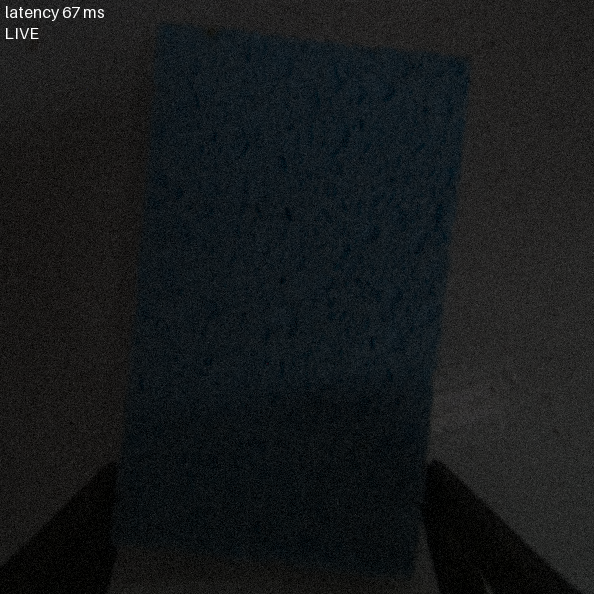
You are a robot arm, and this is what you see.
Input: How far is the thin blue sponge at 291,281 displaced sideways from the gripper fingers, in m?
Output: right 0.006
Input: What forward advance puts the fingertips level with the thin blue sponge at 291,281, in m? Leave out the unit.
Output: 0.012
